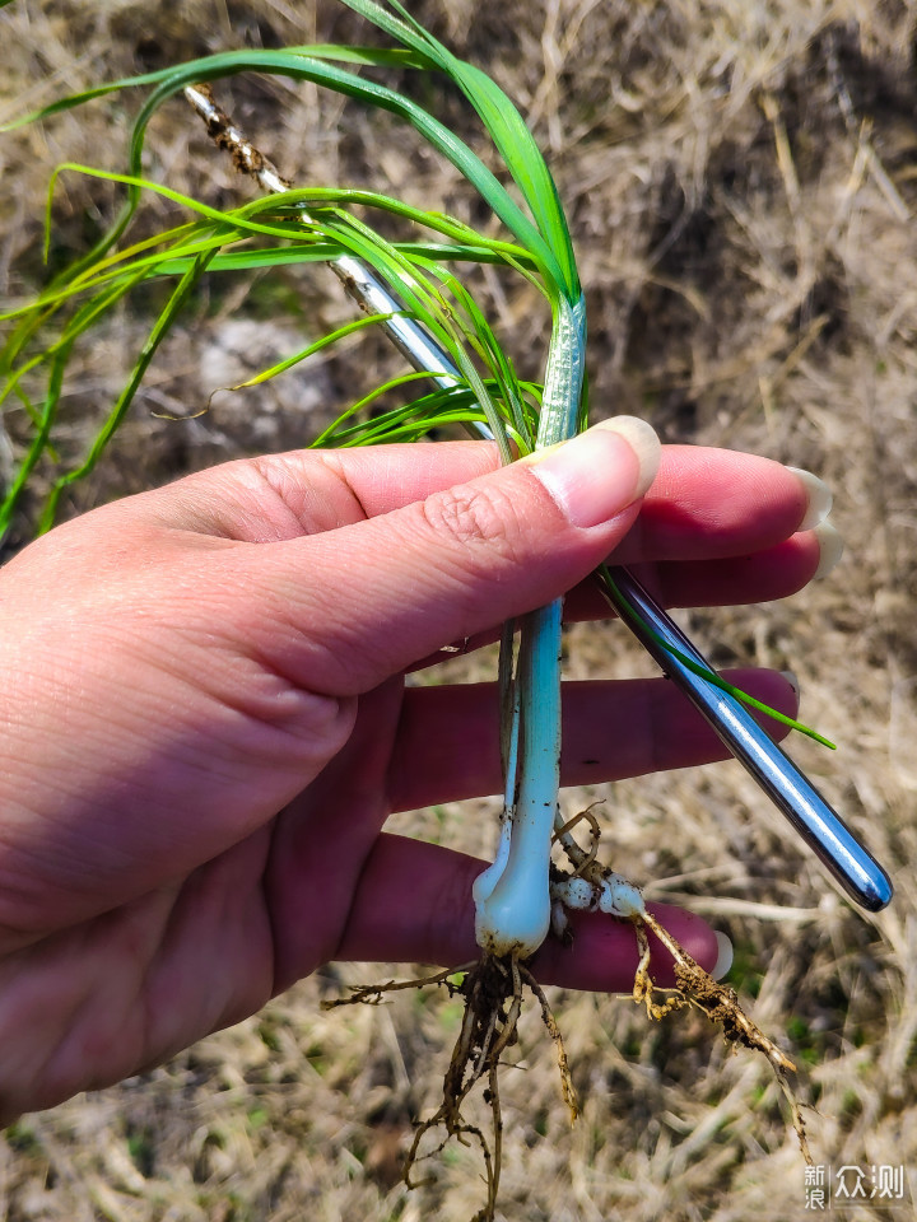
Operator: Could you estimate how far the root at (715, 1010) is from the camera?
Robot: Approximately 16.5 cm.
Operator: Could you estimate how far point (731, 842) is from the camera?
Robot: Approximately 24.4 cm.
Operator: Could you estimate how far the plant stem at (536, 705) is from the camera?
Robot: Approximately 16.1 cm.
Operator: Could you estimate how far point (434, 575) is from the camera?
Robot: Approximately 14.2 cm.
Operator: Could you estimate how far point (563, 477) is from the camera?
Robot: Approximately 14.6 cm.
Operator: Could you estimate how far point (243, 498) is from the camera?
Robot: Approximately 17.2 cm.
